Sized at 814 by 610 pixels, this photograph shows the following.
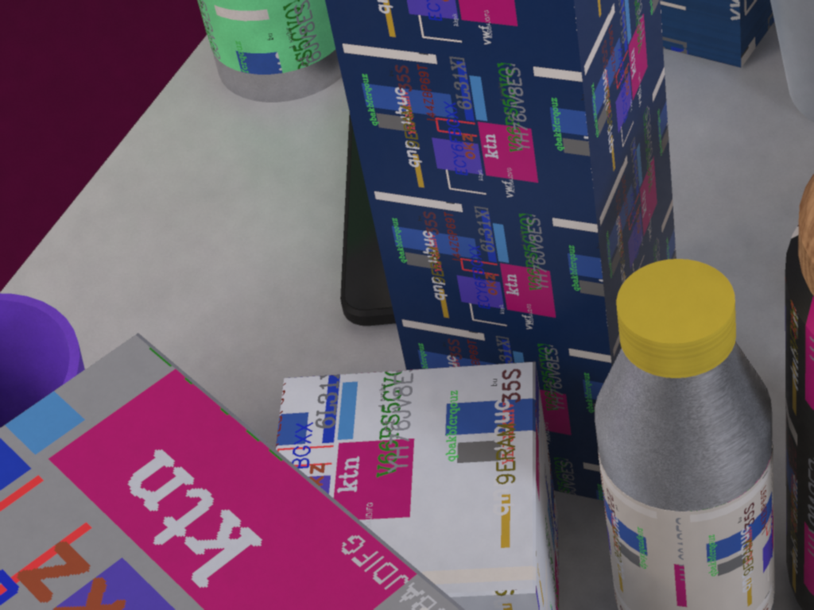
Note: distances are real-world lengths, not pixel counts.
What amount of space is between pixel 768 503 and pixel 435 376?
0.106 meters

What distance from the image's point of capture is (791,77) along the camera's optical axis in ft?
2.368

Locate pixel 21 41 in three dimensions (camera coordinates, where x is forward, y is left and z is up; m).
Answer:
(2.183, 0.449, 0.307)

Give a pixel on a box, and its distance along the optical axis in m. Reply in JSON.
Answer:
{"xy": [439, 472], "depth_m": 0.534}

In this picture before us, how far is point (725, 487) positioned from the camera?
49.7cm

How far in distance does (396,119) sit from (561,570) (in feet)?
0.542

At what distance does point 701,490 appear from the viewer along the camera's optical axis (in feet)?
1.627

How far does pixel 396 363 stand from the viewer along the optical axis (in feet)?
2.200

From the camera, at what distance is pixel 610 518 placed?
0.531 m

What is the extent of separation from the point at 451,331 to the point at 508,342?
0.019 meters

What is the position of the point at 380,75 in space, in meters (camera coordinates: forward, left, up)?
(0.509, 0.007, 0.062)

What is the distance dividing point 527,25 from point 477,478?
0.132m

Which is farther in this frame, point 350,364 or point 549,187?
point 350,364

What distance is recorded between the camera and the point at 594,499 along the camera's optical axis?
2.018 feet

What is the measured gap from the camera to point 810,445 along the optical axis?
506mm

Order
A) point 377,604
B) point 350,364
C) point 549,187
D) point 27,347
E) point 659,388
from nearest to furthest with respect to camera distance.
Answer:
point 377,604, point 659,388, point 549,187, point 27,347, point 350,364

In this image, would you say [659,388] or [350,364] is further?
[350,364]

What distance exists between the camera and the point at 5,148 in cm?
204.9
